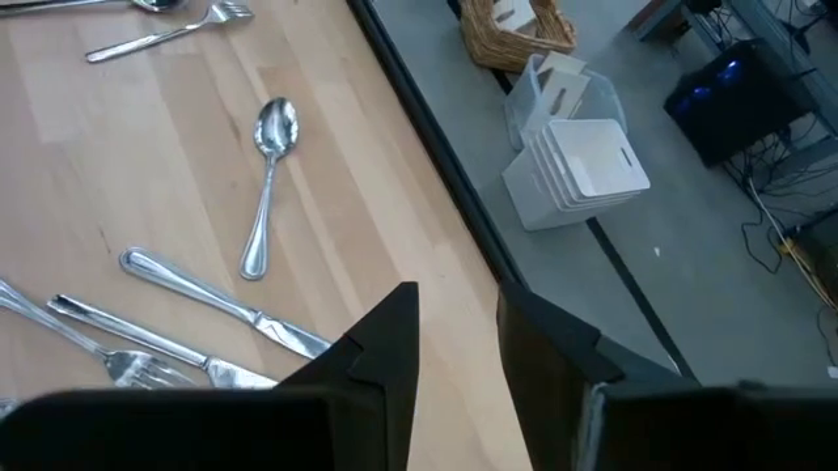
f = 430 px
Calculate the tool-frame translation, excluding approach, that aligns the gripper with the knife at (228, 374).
It's 15.3cm to the left and 15.7cm down.
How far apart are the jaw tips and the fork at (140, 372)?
About 29.0cm from the fork at (140, 372).
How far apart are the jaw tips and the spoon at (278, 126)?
About 35.2cm from the spoon at (278, 126).
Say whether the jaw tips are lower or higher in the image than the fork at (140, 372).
The jaw tips are higher in the image.
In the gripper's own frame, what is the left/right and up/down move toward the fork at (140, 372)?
You'd move 20.6cm to the left and 14.2cm down.
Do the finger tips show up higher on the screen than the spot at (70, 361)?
Yes.
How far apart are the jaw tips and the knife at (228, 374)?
About 27.4cm from the knife at (228, 374).
